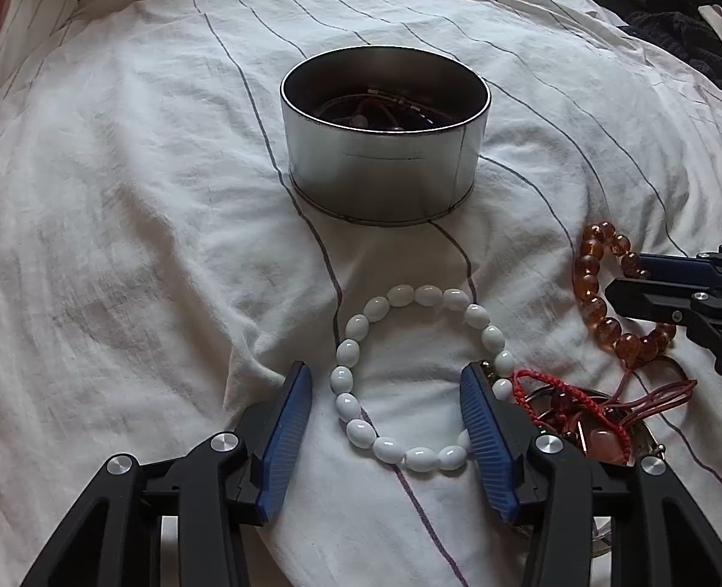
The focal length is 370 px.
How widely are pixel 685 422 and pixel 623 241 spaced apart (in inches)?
3.54

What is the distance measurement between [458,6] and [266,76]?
0.331 metres

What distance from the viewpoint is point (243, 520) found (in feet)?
0.219

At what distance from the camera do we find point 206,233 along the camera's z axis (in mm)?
130

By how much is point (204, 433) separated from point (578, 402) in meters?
0.125

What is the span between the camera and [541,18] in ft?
1.364

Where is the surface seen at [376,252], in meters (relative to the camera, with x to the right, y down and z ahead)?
(0.006, -0.015, 0.140)

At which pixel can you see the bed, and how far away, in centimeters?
[85, 224], 12.8 centimeters

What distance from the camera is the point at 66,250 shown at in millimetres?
121

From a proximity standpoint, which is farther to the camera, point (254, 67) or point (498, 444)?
point (254, 67)

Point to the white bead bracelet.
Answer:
[416,375]

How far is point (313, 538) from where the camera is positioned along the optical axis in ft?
0.279

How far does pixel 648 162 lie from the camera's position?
0.605 feet

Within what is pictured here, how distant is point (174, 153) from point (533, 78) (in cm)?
25.6

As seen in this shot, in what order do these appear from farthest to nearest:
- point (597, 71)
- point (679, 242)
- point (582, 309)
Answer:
point (597, 71)
point (679, 242)
point (582, 309)

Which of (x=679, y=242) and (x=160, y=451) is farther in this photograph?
(x=679, y=242)

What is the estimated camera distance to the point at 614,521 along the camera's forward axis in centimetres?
5.8

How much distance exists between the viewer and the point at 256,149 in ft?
0.587

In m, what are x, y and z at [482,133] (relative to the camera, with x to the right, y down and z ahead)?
(0.053, -0.071, 0.147)
